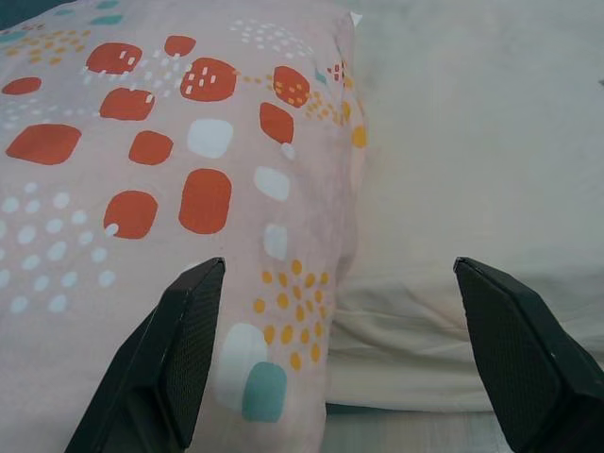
Q1. please estimate depth for pixel 498,167
A1. 12.7 inches.

Q2. Would you say pixel 51,328 lies more than 8 inches from where the camera is? Return a boolean.
A2. False

Q3. Can you tell if pixel 49,100 is closer to the camera than pixel 129,429? Return a boolean.
A3. False

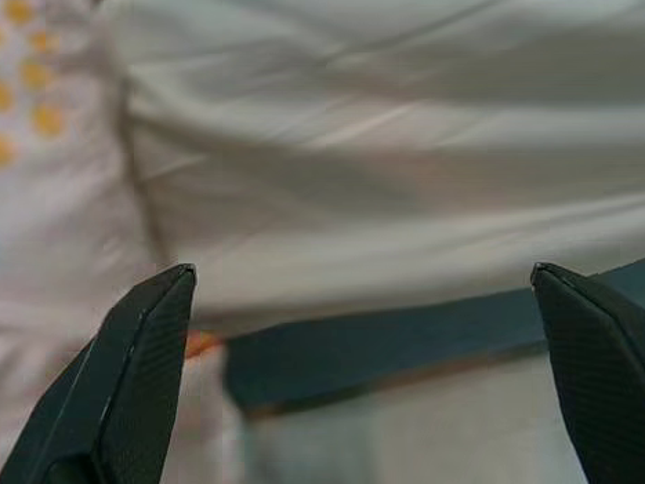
Q4. please estimate depth for pixel 432,77
A4. 7.9 inches.

Q5. Would you say pixel 586,367 lies more than 2 inches from where the camera is? Return a boolean.
A5. True

Q6. Can you tell if pixel 205,51 is closer to the camera than pixel 122,330? Return a boolean.
A6. False

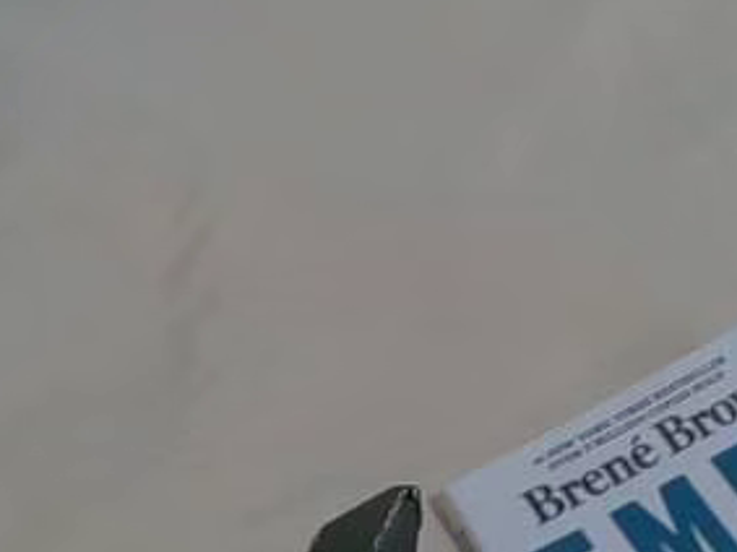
Q7. please estimate depth for pixel 180,334
A7. 14.7 inches.

Q8. Would you say pixel 350,40 lies more than 25 inches from where the camera is? Return a boolean.
A8. False

